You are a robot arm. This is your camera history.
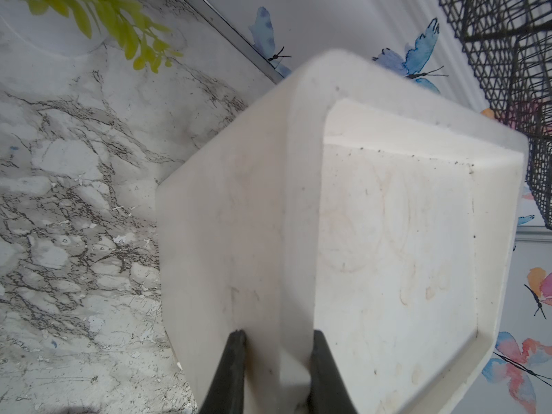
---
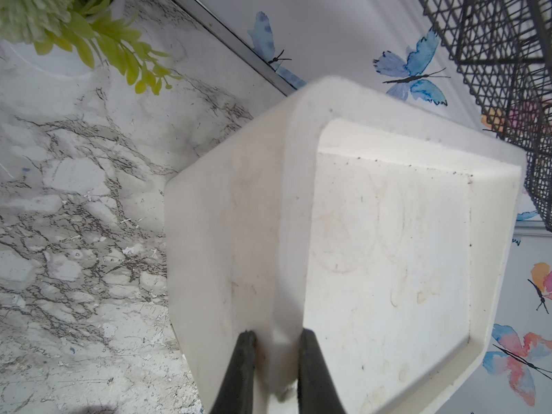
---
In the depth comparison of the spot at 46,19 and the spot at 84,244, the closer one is the spot at 46,19.
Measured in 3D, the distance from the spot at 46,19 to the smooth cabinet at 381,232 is 24 cm.
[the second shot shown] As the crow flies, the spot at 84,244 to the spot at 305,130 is 30 cm.
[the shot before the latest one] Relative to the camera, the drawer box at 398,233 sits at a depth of 16 cm.
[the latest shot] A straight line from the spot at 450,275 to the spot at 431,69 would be 28 cm long.
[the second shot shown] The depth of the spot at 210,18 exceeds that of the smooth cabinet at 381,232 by 18 cm.
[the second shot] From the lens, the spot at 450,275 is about 22 cm away.
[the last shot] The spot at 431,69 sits 35 cm from the camera.
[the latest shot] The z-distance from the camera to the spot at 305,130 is 8 cm.
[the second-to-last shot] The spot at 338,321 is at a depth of 13 cm.
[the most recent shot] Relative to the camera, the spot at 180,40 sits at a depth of 31 cm.
